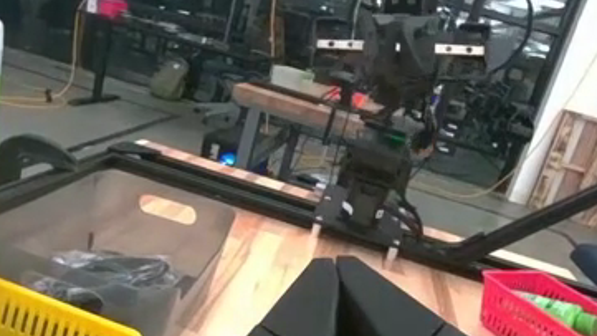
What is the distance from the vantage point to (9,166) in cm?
63.2

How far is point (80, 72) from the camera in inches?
178.65

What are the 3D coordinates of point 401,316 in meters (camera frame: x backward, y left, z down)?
(-0.077, -0.015, 0.021)

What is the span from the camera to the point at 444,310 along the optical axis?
60.9 centimetres

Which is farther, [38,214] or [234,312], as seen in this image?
[234,312]

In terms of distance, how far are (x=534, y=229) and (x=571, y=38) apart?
3.899 metres

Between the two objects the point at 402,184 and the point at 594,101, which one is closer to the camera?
the point at 402,184

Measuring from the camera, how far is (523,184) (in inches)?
171.81

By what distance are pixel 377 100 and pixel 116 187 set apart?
0.306m

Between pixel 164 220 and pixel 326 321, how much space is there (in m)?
0.458

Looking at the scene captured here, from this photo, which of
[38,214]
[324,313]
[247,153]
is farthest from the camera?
[247,153]

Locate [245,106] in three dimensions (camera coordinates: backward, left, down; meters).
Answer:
(-2.113, 0.209, -0.239)

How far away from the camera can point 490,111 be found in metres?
4.039

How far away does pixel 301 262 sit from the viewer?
639 millimetres

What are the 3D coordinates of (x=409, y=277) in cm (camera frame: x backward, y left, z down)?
(-68.0, -14.1, 13.9)

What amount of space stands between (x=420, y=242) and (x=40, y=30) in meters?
4.701

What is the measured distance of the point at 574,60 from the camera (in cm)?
405.4

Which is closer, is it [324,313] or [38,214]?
[324,313]

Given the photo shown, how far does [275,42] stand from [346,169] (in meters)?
3.923

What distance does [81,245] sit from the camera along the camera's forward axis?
50.1 cm

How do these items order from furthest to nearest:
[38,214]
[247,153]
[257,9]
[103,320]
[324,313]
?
[257,9]
[247,153]
[38,214]
[103,320]
[324,313]

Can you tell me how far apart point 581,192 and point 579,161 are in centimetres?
400.2

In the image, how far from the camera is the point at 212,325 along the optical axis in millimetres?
460
